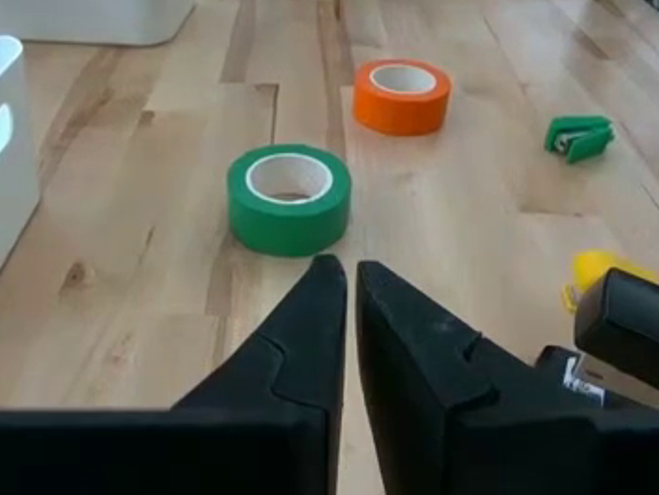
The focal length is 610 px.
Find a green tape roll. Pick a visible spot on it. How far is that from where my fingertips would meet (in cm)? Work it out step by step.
Where the fingertips would meet: pixel (350, 285), depth ≈ 11.0 cm
Green tape roll: pixel (286, 180), depth ≈ 31.7 cm
Ahead = object depth - fingertip depth = 31.7 - 11.0 = 20.7 cm
Right of the fingertips ≈ -1.4 cm
Down from the fingertips ≈ -1.9 cm
Total distance = √(ahead² + right² + down²) = √(20.7² + (-1.4)² + (-1.9)²) = 20.8 cm
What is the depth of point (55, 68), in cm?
44.8
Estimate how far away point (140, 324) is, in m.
0.250
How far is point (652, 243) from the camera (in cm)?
30.1
